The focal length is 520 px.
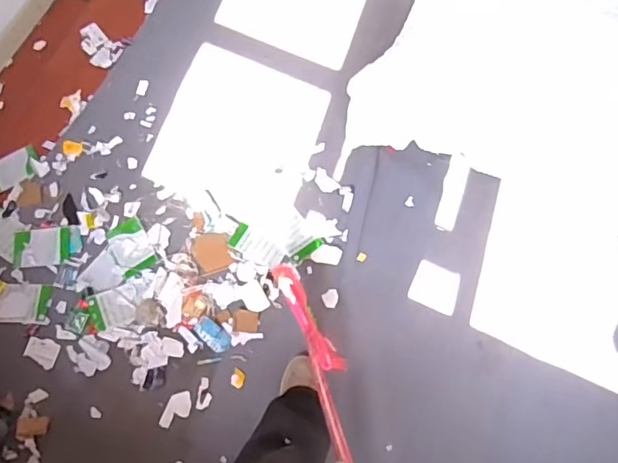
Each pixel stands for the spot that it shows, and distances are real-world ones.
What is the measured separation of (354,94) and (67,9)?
118.6cm

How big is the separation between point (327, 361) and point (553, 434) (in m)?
0.686

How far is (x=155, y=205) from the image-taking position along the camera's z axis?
5.520ft

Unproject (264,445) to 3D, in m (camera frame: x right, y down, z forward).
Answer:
(-0.095, 0.459, 1.109)

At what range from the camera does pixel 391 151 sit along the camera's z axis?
1.733 meters

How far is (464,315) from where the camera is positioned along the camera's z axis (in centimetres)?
158.5

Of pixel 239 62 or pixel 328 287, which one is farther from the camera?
pixel 239 62

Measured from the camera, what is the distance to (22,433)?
4.771 feet

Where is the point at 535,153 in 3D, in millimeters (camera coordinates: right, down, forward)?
(723, -249, 1650)

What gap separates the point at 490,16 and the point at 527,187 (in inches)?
21.40

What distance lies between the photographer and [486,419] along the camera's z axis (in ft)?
4.933

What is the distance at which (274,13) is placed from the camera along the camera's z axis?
6.364ft

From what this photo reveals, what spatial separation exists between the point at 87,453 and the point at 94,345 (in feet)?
0.989

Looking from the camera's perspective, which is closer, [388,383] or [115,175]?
[388,383]

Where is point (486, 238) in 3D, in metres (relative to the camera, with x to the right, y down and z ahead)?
(0.567, 0.022, 1.654)

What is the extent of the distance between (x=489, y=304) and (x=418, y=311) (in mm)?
224

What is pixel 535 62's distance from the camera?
1.565 meters

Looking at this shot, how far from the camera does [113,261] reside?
1.624 metres

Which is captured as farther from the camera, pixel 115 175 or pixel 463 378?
pixel 115 175

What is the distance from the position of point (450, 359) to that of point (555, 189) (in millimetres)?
639

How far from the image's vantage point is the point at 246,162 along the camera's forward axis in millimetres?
1749
